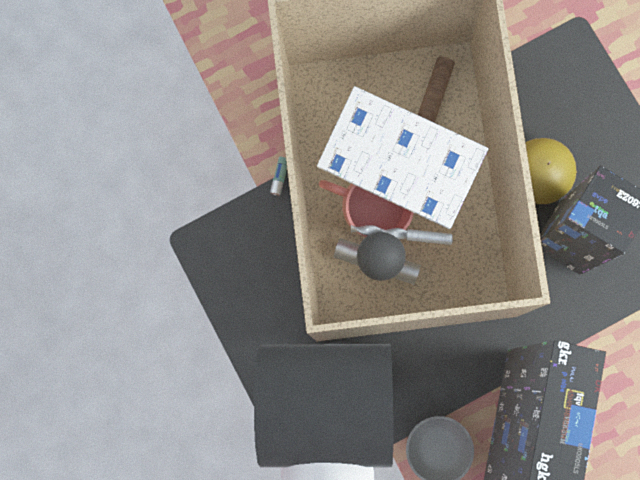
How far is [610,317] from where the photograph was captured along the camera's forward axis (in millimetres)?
1215

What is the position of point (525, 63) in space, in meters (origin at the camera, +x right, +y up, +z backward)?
(0.276, 0.237, -1.269)

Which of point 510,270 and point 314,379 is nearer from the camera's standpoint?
point 314,379

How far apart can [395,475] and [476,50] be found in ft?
3.03

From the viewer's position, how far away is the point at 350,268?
1.24 m

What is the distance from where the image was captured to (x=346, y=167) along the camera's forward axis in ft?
3.51

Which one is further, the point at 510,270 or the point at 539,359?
the point at 510,270

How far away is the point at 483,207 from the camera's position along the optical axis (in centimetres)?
124.0

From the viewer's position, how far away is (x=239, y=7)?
129.9 centimetres

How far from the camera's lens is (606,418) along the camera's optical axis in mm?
1198

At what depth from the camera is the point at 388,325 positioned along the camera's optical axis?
1055 mm

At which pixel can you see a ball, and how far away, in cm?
(381,256), 106.7 cm

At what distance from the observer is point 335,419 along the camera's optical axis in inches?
24.61

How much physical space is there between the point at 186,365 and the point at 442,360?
0.79 meters

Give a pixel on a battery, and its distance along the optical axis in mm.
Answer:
(279, 176), 1246 mm

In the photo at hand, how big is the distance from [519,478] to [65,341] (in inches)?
46.40

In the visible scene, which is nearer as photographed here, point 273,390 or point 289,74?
point 273,390

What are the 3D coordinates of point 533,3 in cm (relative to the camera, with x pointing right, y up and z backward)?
(28.9, 32.0, -128.2)

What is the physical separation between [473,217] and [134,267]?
2.911 ft
